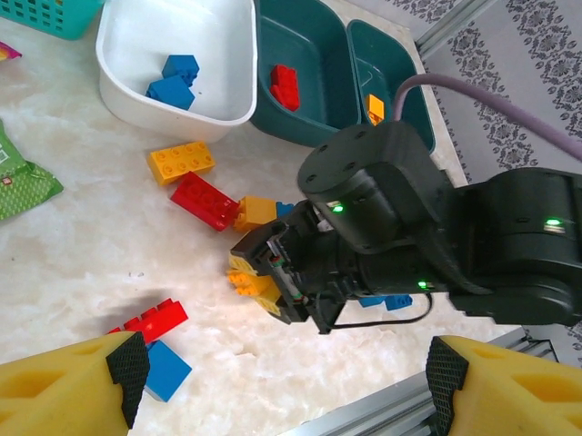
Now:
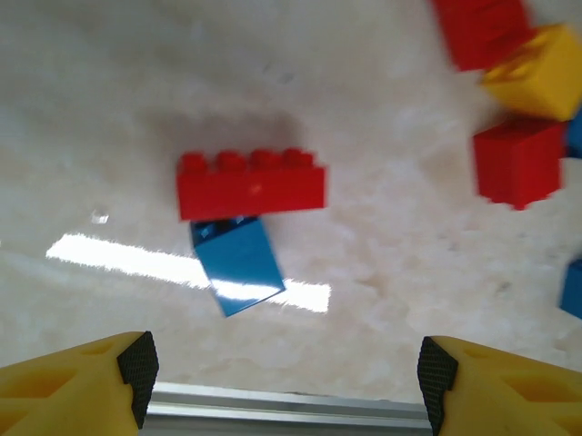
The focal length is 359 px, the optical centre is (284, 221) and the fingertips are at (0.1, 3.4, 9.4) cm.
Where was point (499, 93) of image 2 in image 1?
[240, 228]
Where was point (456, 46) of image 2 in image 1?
[211, 223]
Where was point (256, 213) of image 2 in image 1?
[154, 338]
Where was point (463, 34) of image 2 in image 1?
[210, 218]
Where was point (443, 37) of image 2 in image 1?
[205, 222]
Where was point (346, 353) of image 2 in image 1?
[259, 402]
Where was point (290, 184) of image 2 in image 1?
[165, 316]
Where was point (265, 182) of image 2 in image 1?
[152, 321]
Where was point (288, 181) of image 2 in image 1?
[163, 315]
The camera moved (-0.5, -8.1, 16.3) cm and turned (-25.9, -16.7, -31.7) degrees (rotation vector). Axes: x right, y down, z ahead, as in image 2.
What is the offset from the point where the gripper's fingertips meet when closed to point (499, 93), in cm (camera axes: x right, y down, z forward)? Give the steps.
Same point in image 1: (240, 228)
Lens distortion: small
Without the rotation = (240, 228) rotated by (25.9, 16.7, 31.7) degrees = (395, 65)
Parallax in x = 395 − 499 = -104 px
Pixels from centre = 395 − 284 = 111 px
Depth = (focal length × move right − pixels from centre × move ahead) ÷ parallax = (359 × (-0.5) − 111 × 16.3) ÷ (-104) = (-179.5 − 1809.3) ÷ (-104) = -1988.8 ÷ (-104) = 19.1 cm
Right of the camera ≈ 11.6 cm
Down from the camera ≈ -6.9 cm
From the fingertips = (right, down, depth) − fingertips = (11.6, -6.9, 19.1) − (0.1, 3.4, 9.4) = (11.5, -10.3, 9.7) cm
Between the fingers? no
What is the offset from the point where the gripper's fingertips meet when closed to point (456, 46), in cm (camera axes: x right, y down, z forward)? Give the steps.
Same point in image 1: (211, 223)
Lens distortion: small
Without the rotation = (211, 223) rotated by (25.9, 16.7, 31.7) degrees = (370, 44)
Parallax in x = 370 − 456 = -86 px
Pixels from centre = 370 − 284 = 86 px
Depth = (focal length × move right − pixels from centre × move ahead) ÷ parallax = (359 × (-0.5) − 86 × 16.3) ÷ (-86) = (-179.5 − 1401.8) ÷ (-86) = -1581.3 ÷ (-86) = 18.4 cm
Right of the camera ≈ 8.9 cm
Down from the camera ≈ -9.1 cm
From the fingertips = (right, down, depth) − fingertips = (8.9, -9.1, 18.4) − (0.1, 3.4, 9.4) = (8.8, -12.5, 9.0) cm
Between the fingers? no
